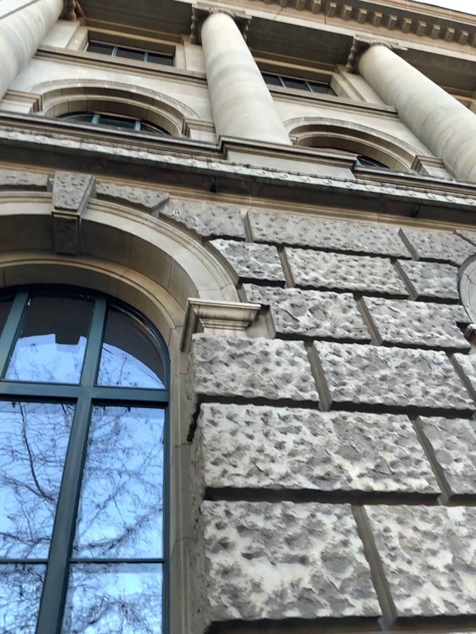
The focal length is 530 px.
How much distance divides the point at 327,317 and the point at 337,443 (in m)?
0.97

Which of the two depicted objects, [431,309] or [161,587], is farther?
[431,309]

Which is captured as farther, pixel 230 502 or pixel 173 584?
pixel 173 584

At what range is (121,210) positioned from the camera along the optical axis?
384cm

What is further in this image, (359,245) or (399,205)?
(399,205)

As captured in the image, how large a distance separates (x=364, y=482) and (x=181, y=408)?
1.05m

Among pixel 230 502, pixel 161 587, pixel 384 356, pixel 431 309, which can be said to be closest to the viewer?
pixel 230 502

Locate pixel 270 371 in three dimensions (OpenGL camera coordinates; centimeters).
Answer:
(17, -32, -274)

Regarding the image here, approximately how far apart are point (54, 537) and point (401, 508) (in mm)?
1626

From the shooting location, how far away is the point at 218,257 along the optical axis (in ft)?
11.6

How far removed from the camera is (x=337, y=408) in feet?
8.65

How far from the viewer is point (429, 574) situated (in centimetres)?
205

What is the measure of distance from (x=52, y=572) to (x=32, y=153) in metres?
3.03

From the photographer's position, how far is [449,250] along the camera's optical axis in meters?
4.19

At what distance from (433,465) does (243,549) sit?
1.05 meters

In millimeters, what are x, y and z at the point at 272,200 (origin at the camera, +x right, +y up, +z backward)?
(297, 915, -4367)

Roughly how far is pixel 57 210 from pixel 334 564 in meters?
2.91

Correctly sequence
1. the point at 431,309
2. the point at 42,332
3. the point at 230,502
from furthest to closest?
the point at 42,332, the point at 431,309, the point at 230,502

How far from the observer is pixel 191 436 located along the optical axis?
244 centimetres

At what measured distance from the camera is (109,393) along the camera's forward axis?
3258mm

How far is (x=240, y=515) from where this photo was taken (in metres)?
2.07

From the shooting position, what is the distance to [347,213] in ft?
14.5

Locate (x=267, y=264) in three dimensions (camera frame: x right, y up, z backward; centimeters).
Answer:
(21, 31, -357)
